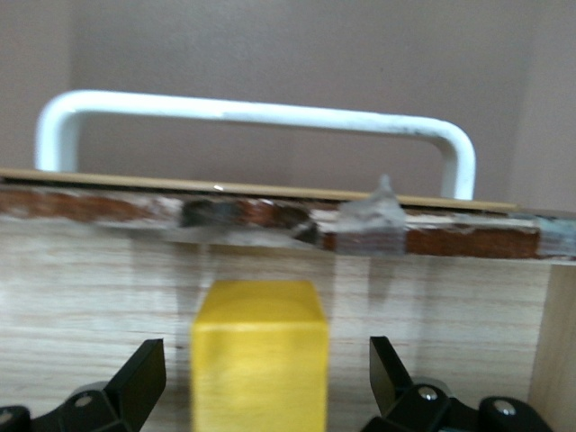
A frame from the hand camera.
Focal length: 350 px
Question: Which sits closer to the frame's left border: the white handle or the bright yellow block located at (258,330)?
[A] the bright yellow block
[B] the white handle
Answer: [B]

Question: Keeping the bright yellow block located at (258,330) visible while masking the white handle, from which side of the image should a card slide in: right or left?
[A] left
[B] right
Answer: [A]

